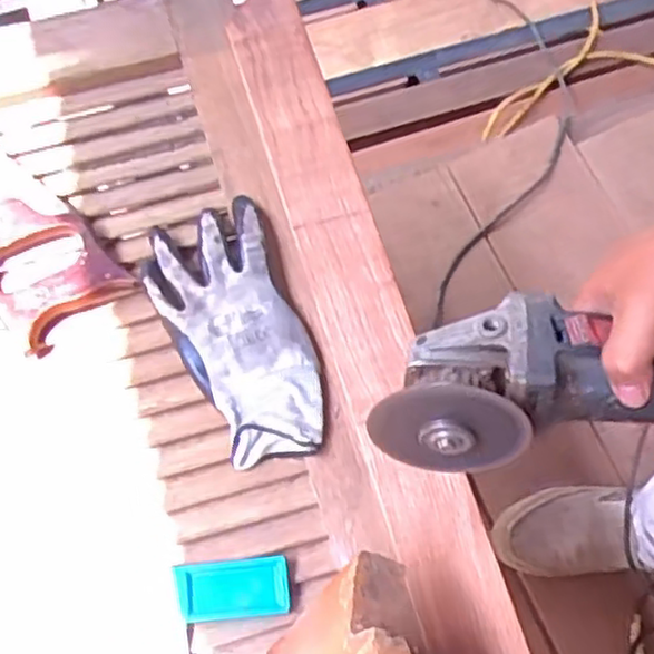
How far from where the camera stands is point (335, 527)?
0.578 meters

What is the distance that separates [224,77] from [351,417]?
321mm

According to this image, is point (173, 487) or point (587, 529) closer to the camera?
point (173, 487)

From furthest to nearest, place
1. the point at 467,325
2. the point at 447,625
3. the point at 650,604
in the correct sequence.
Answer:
1. the point at 650,604
2. the point at 447,625
3. the point at 467,325

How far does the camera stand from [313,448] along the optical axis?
58.6 cm

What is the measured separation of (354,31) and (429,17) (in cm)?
15.5

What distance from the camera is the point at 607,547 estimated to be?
1.021 meters

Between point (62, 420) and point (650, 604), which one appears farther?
point (650, 604)

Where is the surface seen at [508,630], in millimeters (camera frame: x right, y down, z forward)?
(125, 209, 546)

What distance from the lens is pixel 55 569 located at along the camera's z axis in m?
0.598

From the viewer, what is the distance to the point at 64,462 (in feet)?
2.011

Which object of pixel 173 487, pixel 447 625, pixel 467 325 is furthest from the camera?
pixel 173 487

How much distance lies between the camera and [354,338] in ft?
2.026

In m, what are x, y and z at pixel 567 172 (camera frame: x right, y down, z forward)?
(0.362, -0.232, 1.240)

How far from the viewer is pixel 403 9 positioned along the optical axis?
1.678 meters

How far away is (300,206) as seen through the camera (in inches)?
25.83

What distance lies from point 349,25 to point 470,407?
55.22 inches

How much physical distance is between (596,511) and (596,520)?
0.012m

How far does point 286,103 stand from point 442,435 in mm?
365

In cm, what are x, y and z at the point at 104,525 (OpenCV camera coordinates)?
(-17.1, 15.2, 60.7)

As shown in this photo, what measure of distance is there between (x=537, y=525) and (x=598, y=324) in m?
0.668

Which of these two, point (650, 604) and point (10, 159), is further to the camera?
point (650, 604)

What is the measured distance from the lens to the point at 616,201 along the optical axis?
1212mm
